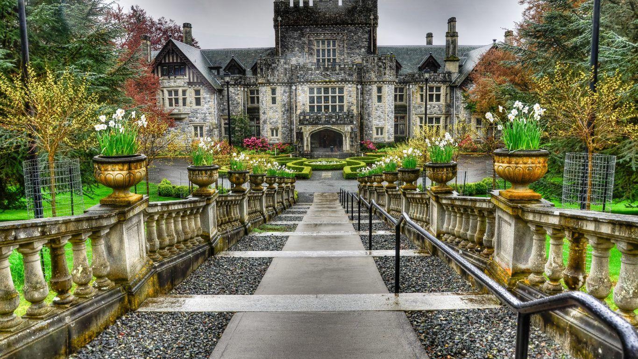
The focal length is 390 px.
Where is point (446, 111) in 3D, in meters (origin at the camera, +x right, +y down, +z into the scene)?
(14.26, -7.67, 43.31)

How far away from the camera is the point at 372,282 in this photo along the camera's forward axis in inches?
194

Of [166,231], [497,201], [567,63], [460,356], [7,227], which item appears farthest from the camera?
[567,63]

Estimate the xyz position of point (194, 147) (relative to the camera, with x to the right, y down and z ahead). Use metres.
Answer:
(-4.94, -1.25, 15.34)

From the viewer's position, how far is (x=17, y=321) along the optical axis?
2.74 meters

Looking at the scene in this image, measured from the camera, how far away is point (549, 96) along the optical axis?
1283cm

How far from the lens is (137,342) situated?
3352 mm

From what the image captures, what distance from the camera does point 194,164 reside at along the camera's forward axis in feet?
23.7

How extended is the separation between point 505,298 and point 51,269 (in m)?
3.41

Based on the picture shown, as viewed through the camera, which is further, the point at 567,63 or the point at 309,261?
the point at 567,63

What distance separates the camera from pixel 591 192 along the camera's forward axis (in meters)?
10.7

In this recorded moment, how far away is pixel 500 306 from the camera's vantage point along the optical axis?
3863 millimetres

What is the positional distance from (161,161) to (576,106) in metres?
33.1

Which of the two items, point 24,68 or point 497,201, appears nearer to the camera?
point 497,201

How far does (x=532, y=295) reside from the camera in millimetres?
3574

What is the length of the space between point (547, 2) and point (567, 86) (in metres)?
4.66

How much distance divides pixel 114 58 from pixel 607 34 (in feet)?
53.9

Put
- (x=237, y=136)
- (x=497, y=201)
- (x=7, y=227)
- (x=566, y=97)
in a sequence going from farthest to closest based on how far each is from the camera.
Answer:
(x=237, y=136) → (x=566, y=97) → (x=497, y=201) → (x=7, y=227)

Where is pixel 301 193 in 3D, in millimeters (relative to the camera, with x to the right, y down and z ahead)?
(-1018, 850, 23078)

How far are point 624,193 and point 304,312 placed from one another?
38.2 ft

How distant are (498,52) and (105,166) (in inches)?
1242

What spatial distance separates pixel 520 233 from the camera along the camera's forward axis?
3938 millimetres

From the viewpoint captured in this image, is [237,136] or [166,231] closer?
[166,231]
